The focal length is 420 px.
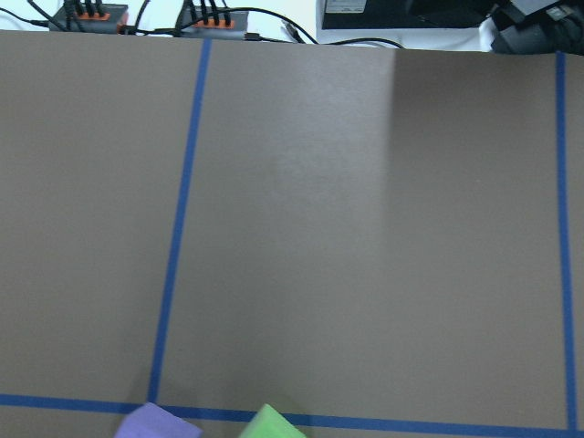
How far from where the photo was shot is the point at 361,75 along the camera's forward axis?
46.3 centimetres

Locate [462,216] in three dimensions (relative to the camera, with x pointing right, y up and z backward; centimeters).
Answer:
(17.7, 0.1, -43.8)

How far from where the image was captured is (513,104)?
1.495 ft

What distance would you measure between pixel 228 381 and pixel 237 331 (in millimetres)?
47

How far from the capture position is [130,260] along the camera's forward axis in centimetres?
42.7

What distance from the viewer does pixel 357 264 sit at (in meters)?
0.428

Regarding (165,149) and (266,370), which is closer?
(266,370)

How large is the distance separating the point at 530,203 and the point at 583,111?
120 millimetres

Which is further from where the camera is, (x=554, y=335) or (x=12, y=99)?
(x=12, y=99)

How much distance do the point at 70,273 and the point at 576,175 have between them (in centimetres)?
53.2

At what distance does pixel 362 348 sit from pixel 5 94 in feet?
1.534

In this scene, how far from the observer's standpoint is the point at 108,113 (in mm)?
456

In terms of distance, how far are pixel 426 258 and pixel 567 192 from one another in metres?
0.166

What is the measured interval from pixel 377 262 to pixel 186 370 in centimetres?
21.5

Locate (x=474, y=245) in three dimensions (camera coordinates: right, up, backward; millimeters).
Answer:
(187, -28, -433)

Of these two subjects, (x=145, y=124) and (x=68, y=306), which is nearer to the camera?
(x=68, y=306)

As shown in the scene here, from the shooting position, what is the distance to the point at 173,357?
40.8 centimetres

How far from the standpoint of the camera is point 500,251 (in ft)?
1.414

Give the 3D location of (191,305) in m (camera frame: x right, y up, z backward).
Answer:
(-0.100, -0.087, -0.418)

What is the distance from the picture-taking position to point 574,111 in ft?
1.492

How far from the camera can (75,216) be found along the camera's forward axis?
1.427 ft
